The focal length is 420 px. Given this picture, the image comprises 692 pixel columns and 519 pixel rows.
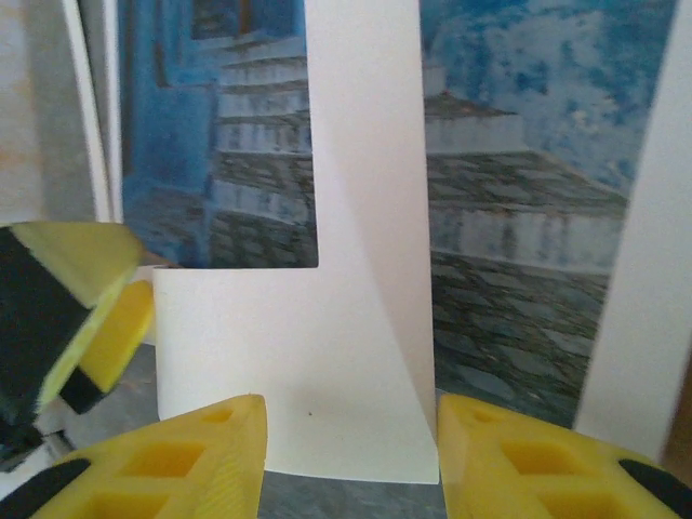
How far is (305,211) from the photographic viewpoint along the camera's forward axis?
15.3cm

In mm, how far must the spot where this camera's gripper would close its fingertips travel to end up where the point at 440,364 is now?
38

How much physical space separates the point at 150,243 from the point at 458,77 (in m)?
0.200

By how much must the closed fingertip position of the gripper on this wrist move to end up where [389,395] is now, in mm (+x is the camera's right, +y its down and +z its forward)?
(11, 3, 23)

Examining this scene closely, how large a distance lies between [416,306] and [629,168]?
5.8 centimetres

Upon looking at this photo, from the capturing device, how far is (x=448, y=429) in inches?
3.27

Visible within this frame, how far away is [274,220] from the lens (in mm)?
166

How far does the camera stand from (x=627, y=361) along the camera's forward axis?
0.296ft

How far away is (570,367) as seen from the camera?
0.098 metres

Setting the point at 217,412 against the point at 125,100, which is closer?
the point at 217,412

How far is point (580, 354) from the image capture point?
96mm

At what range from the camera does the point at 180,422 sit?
77 mm

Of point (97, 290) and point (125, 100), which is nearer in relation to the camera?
point (97, 290)

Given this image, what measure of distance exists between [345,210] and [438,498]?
9.3 cm

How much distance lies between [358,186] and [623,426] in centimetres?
8.7

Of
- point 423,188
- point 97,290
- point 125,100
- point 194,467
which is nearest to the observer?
point 194,467

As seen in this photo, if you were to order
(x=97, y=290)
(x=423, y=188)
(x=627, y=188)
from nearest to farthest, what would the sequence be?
(x=627, y=188) < (x=423, y=188) < (x=97, y=290)

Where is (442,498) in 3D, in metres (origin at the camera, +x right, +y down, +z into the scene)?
(0.028, 0.075, 0.129)

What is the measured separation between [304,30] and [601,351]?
132mm

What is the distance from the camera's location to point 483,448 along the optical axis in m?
0.067

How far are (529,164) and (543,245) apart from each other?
0.019 metres

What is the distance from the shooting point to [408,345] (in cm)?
11.5

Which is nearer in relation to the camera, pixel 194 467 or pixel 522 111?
pixel 194 467

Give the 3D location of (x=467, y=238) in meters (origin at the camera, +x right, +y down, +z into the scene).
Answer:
(0.031, -0.005, 0.112)

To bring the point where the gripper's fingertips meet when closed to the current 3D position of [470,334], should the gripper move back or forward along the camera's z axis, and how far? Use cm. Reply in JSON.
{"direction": "forward", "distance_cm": 2.1}

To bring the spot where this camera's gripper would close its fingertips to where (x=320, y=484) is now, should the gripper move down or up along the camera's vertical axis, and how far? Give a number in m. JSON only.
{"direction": "down", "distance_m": 0.056}

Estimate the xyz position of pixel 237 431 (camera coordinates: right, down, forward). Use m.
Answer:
(-0.020, 0.031, 0.073)
